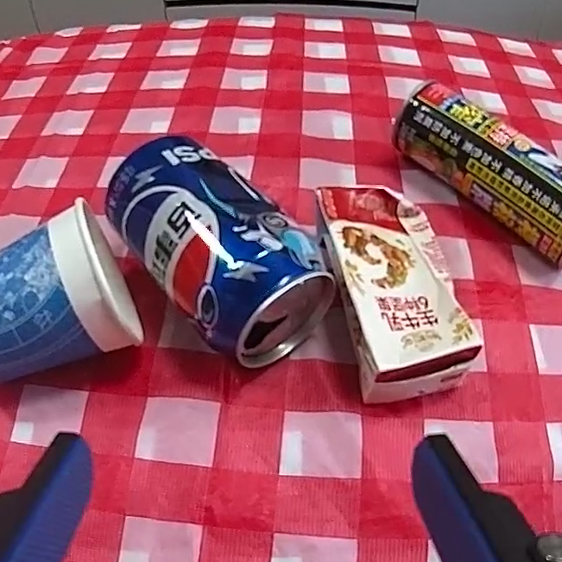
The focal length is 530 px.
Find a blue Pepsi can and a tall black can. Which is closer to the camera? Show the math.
Blue Pepsi can: pixel (215, 255), depth ~ 20.0 cm
Tall black can: pixel (500, 182), depth ~ 25.4 cm
Comparison: 20.0 < 25.4
Answer: blue Pepsi can
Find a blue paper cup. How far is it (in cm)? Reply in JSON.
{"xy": [34, 312], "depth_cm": 19.8}
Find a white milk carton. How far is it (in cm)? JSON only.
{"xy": [396, 294], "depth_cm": 22.5}
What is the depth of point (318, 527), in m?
0.20
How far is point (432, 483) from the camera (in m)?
0.10
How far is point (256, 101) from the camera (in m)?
0.35
